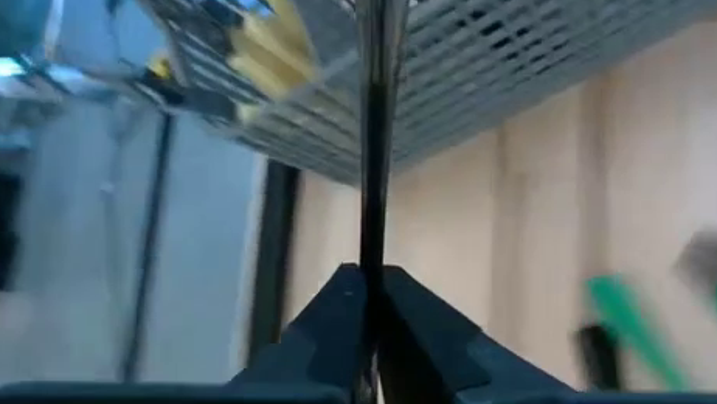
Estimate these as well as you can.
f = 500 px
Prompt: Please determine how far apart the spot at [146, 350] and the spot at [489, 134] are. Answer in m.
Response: about 1.42m

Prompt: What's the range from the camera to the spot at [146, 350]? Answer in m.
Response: about 1.44m

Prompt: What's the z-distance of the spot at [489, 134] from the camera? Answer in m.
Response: about 0.31m

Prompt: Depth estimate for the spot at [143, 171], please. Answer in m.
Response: about 1.61m

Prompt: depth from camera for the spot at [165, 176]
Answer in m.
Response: about 1.55m

